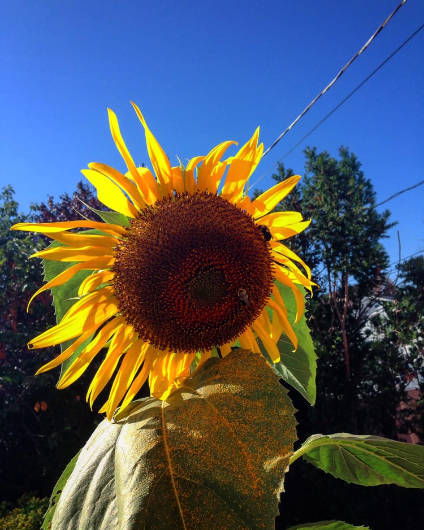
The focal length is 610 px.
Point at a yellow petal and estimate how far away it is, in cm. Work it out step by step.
Position in the image: (69, 226)
Opposite edges: (11, 227), (124, 228)
Size in the image = √((124 - 11)² + (228 - 227)²) = 113 px
True size ≈ 10.8 cm
Depth = focal length × true size / size in the image = 610 × 10.8 / 113 = 58.3 cm
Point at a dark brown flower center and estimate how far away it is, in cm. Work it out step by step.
Position in the image: (192, 273)
Opposite edges: (134, 328), (250, 216)
Size in the image = √((250 - 134)² + (328 - 216)²) = 161 px
True size ≈ 16.1 cm
Depth = focal length × true size / size in the image = 610 × 16.1 / 161 = 61.0 cm
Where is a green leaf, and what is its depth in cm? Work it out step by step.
Position in the image: (188, 455)
Opposite edges: (52, 521), (291, 408)
Size in the image = √((291 - 52)² + (521 - 408)²) = 264 px
True size ≈ 19.3 cm
Depth = focal length × true size / size in the image = 610 × 19.3 / 264 = 44.6 cm
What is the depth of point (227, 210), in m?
0.612
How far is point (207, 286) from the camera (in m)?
0.622
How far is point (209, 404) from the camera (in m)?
0.465
